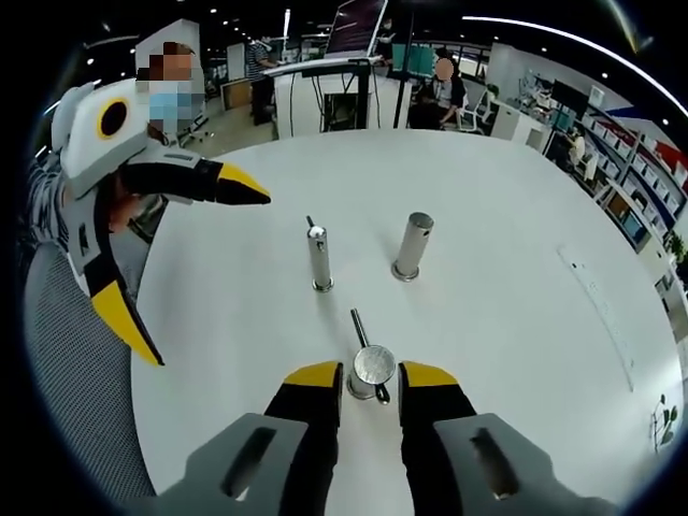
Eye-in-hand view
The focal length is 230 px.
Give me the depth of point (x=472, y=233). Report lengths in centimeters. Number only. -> 25.7
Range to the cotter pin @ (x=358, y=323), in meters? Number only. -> 0.176
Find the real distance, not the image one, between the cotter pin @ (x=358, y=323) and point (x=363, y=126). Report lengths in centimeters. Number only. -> 74.1
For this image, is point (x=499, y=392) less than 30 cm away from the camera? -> yep
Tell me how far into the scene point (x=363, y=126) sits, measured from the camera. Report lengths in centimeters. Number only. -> 69.6
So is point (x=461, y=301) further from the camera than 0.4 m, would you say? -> nope
